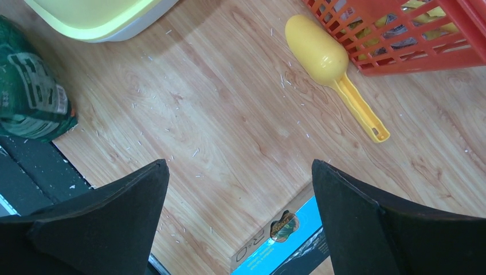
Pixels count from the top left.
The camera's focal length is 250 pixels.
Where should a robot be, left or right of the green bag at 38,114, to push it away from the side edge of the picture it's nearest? left
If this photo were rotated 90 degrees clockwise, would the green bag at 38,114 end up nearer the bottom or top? top
